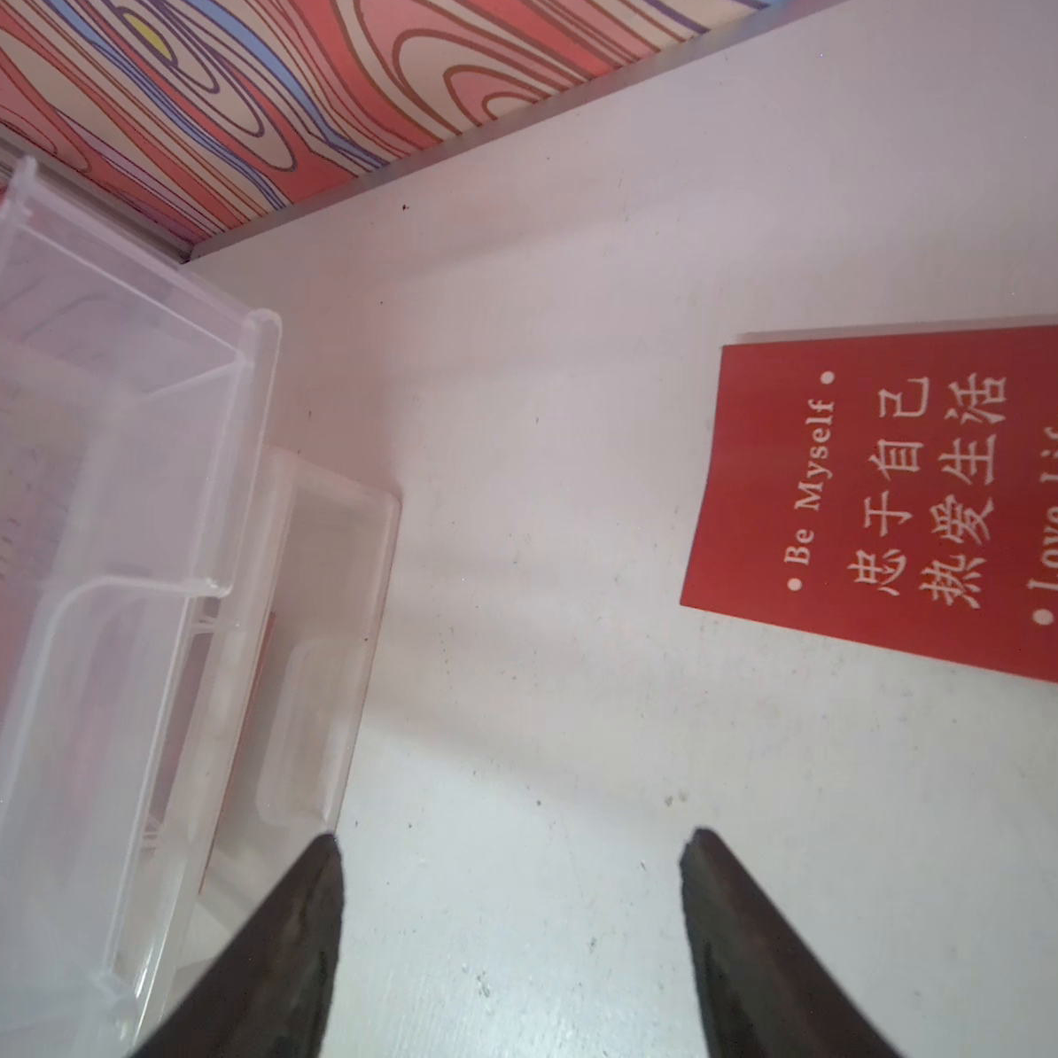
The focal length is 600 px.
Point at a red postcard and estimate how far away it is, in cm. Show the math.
Pixel: (1038, 501)
Opposite edges: (1001, 670), (1021, 327)
Apparent size = sqrt((1021 - 1001)^2 + (670 - 327)^2) = 344 px
True size: about 9.6 cm
Depth = focal length * true size / apparent size = 600 * 9.6 / 344 = 16.7 cm
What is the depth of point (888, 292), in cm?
20.7
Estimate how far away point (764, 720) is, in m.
0.20
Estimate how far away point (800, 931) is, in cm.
17.6
